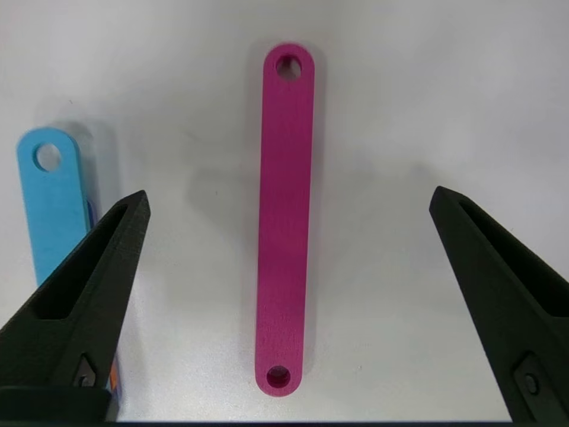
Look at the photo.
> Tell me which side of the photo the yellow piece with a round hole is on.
It's light blue, not yellow, and on the left.
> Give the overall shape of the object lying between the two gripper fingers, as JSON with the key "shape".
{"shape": "long, narrow bar with rounded ends"}
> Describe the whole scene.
A magenta strip with a hole at each end lies on a pale, slightly shiny surface between two black gripper fingers. On the left, a light blue piece with a round hole is partly hidden behind one of the fingers, with bits of other colours showing beside it.
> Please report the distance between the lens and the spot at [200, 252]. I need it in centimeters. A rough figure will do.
14
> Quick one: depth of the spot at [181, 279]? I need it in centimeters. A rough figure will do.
14
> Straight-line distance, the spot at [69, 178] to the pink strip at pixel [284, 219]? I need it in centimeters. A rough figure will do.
8
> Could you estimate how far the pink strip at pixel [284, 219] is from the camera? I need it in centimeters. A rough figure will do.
14
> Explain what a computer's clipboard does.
It temporarily holds copied or cut content so that it can be pasted somewhere else.
